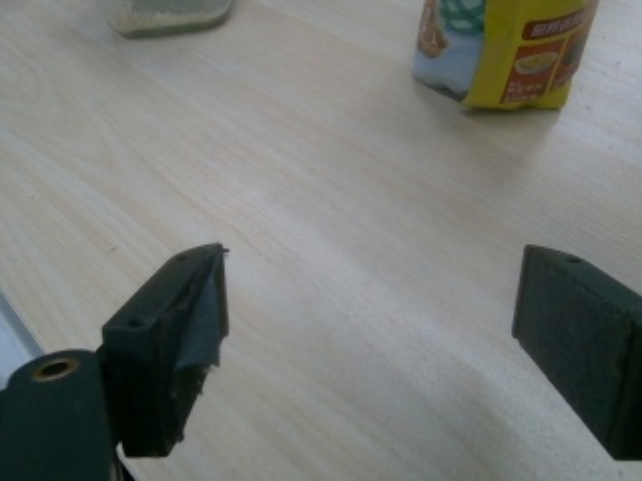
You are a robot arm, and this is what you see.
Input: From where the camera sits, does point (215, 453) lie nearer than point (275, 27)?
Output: Yes.
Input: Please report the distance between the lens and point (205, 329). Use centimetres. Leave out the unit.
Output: 8.6
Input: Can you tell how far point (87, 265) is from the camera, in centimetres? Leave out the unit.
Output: 16.7
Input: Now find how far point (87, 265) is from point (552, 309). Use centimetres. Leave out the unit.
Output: 15.7
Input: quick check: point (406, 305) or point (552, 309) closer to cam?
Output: point (552, 309)
